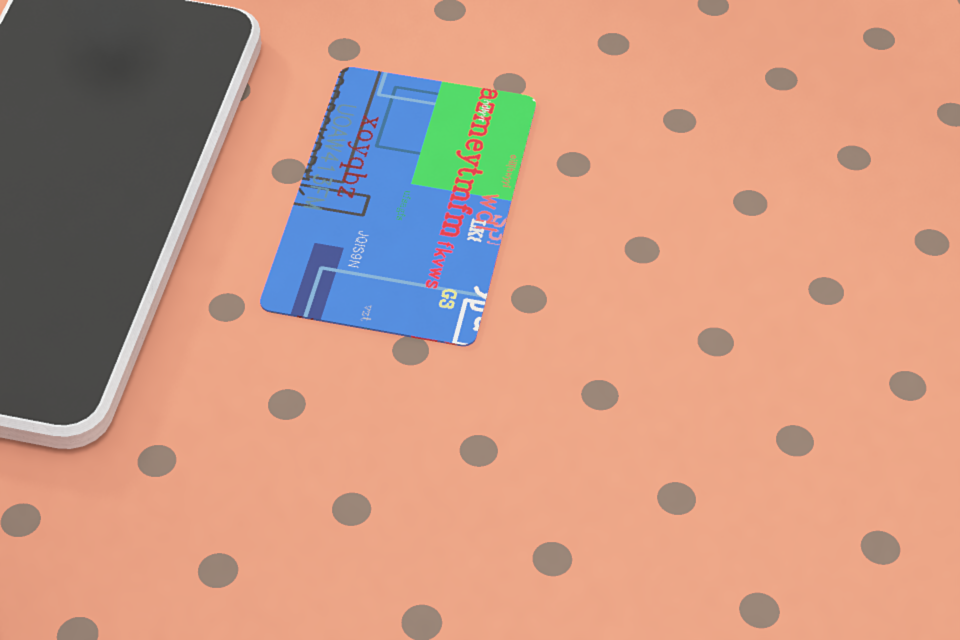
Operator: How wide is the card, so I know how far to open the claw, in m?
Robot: About 0.054 m
